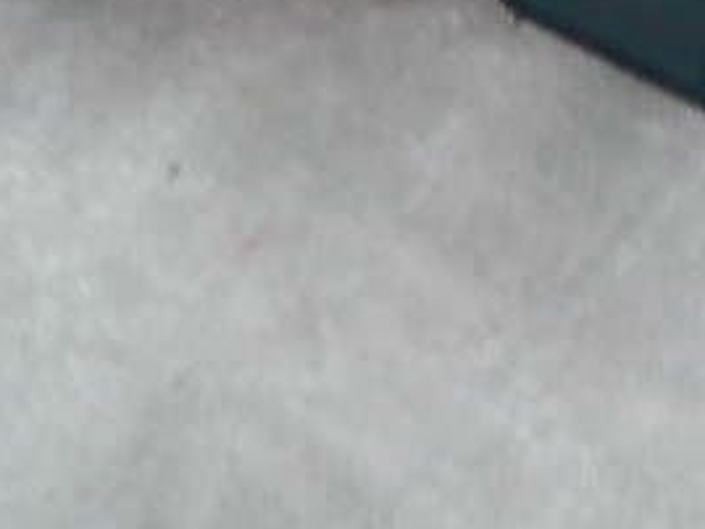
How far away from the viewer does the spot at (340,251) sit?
0.364 m.
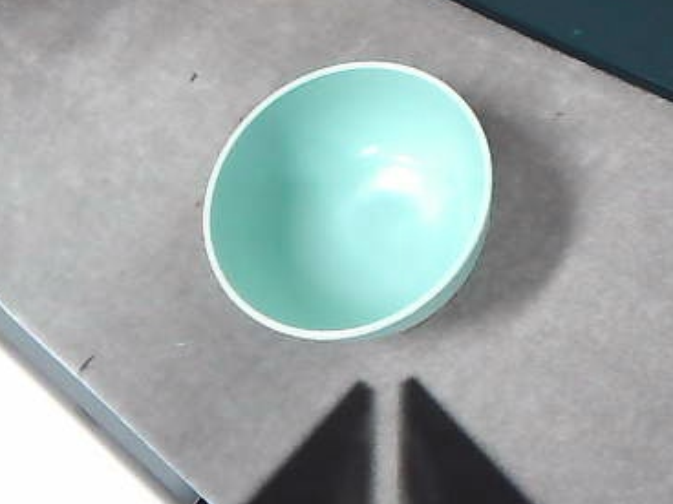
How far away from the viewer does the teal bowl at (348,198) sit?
0.384 m.
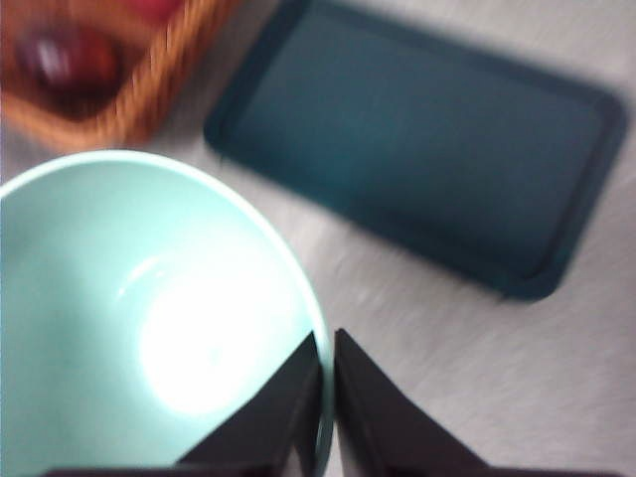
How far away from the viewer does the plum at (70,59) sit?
0.316 m.
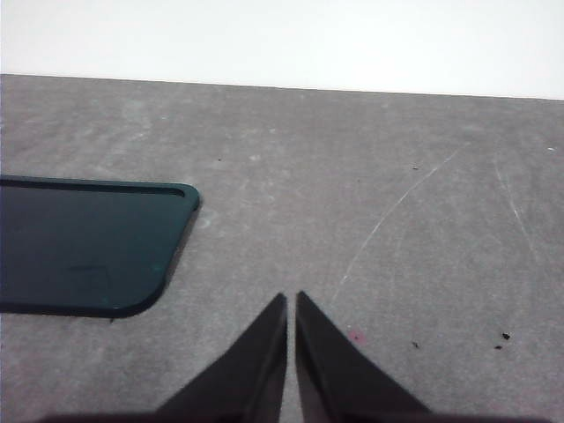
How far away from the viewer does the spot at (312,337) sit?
0.092 m.
